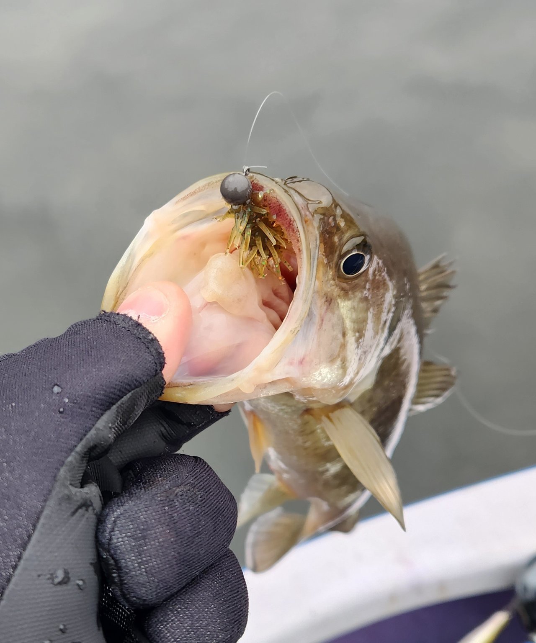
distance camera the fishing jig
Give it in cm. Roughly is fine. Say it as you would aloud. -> Twenty-one centimetres
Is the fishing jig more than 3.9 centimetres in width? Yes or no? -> No
